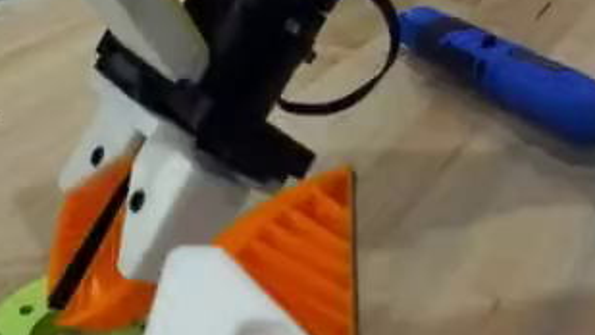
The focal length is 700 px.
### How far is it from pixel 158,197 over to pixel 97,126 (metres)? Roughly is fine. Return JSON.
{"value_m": 0.08}

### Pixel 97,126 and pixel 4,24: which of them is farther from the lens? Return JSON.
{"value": "pixel 4,24"}

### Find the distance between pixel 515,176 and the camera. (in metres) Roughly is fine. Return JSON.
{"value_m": 0.46}

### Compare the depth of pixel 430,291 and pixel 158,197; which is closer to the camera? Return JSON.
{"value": "pixel 158,197"}

